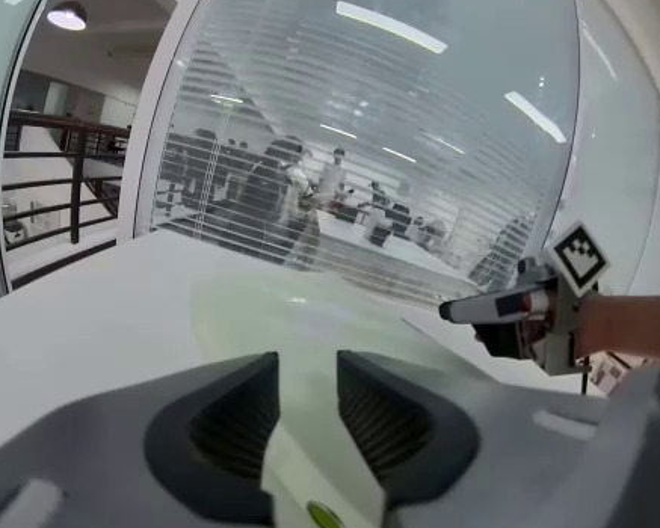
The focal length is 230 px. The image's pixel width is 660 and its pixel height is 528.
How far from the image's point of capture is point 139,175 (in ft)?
1.260

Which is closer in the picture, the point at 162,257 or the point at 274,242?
the point at 162,257

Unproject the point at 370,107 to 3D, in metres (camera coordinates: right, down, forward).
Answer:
(0.090, -0.320, 0.405)

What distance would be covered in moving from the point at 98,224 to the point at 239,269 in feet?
6.708

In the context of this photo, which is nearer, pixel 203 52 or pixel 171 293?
pixel 171 293

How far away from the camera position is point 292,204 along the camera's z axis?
46.5 centimetres

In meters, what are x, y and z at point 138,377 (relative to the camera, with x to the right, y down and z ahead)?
(-0.145, 0.092, 0.132)

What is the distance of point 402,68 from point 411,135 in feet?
0.486

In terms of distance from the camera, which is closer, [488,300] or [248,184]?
[488,300]

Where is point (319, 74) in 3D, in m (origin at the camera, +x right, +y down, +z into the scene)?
(-0.015, -0.384, 0.372)

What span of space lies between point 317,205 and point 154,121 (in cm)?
41.6

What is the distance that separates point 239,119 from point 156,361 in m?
0.453

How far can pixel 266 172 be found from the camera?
43.8 centimetres

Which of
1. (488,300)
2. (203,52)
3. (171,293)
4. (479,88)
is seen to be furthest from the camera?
(479,88)

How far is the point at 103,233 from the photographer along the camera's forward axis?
52.23 inches

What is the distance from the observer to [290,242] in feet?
1.616

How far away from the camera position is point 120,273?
9.08 inches

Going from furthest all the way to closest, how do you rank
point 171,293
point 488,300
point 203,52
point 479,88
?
point 479,88 > point 203,52 > point 171,293 > point 488,300

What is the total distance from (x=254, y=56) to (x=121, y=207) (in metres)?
0.460

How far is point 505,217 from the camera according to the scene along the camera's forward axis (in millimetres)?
501

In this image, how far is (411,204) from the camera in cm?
48.1

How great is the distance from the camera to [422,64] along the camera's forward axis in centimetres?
37.0

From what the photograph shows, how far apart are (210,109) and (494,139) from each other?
64.7cm
